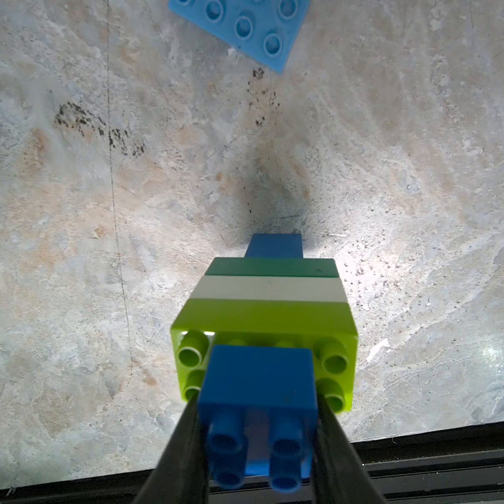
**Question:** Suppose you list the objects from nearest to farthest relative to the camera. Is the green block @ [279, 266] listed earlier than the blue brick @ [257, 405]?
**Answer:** no

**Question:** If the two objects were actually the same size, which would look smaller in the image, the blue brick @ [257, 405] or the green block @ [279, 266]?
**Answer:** the green block

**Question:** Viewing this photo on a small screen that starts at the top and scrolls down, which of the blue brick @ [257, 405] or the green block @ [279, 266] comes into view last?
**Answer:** the blue brick

